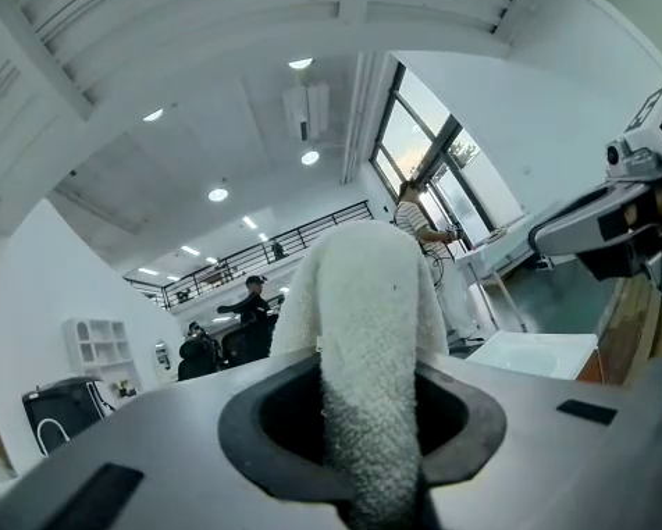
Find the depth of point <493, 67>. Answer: approx. 1.48 m
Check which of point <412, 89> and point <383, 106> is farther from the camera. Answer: point <383, 106>
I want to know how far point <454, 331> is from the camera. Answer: approx. 1.77 m
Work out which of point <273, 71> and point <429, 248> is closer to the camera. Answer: point <429, 248>
